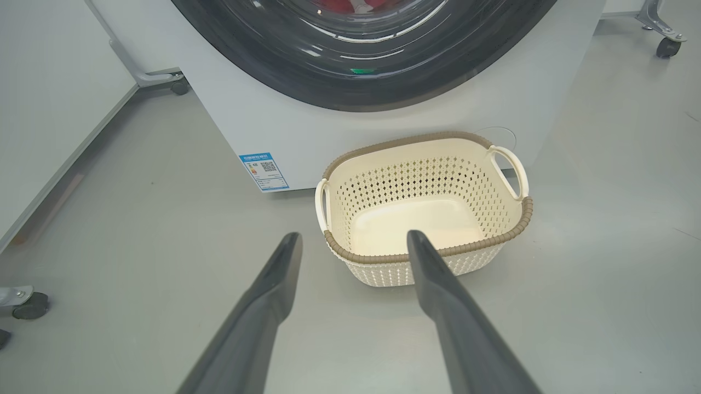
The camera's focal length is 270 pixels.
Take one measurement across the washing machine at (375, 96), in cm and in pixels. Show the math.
Actual size ≈ 57.0 cm
Opposite edges: (198, 96), (566, 96)
Size in the image = 566 - 198 = 368 px
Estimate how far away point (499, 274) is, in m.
0.42
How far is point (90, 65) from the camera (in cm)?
78.1
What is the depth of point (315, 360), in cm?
37.8
